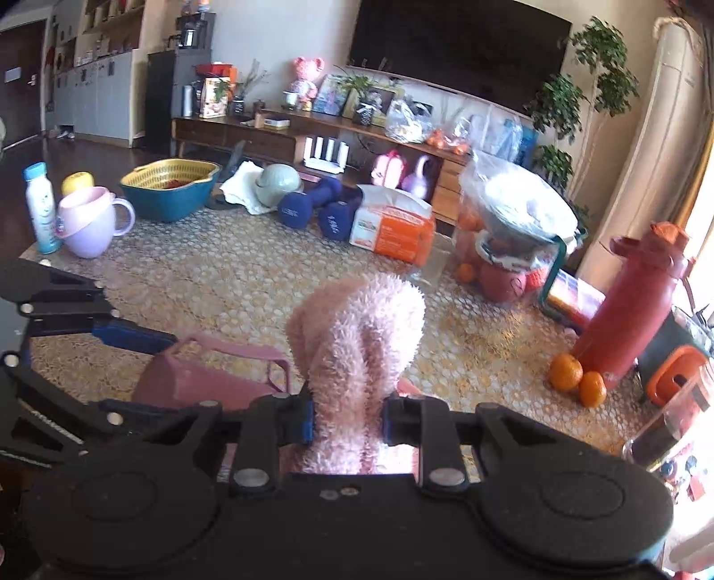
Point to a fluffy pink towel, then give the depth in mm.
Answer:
[357, 352], 118 mm

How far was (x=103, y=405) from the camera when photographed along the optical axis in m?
0.123

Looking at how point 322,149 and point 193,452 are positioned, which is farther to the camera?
point 322,149

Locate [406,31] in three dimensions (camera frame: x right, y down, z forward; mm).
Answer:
(322, -1551, 1398)

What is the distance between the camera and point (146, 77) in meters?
2.063

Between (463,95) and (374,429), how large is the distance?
196.2 cm

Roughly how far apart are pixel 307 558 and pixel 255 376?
0.307 metres

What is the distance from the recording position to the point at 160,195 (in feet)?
1.541

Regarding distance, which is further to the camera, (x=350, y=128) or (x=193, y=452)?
(x=350, y=128)

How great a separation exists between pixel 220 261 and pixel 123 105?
10.168 ft

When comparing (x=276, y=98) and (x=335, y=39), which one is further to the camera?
(x=276, y=98)

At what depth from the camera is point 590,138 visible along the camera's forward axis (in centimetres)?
121.8

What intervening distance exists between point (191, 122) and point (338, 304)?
2598mm

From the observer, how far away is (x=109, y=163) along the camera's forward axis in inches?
79.86

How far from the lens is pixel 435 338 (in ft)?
1.397

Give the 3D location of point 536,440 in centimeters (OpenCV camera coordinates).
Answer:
(4.7, 3.5, 6.9)

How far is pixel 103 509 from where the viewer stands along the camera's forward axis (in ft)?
0.116

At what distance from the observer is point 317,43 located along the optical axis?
5.541 feet
